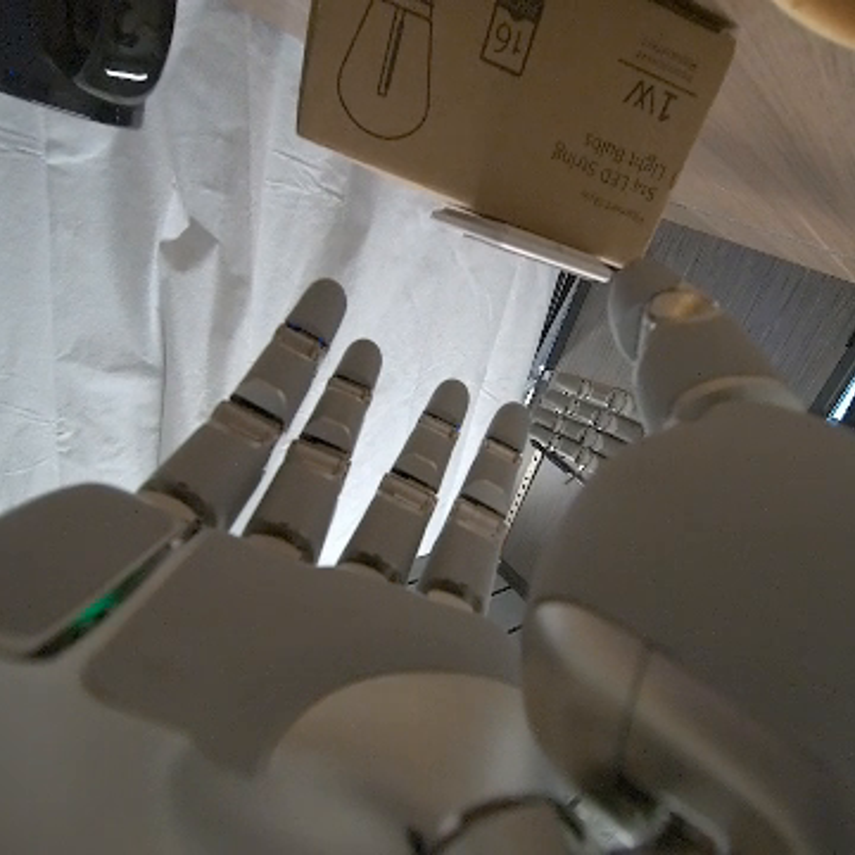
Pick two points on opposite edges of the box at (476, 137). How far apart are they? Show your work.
True span ≈ 15.2 cm
Edges: (305, 137), (694, 137)
Span in the image = 694 − 305 = 389 px
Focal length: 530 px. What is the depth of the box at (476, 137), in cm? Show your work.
Depth = focal length × true span ÷ span in the image = 530 × 15.2 ÷ 389 = 20.7 cm
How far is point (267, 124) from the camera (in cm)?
65.6
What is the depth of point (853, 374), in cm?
167.0
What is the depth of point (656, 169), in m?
0.210
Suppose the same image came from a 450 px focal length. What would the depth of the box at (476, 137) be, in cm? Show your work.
Depth = focal length × true span ÷ span in the image = 450 × 15.2 ÷ 389 = 17.6 cm
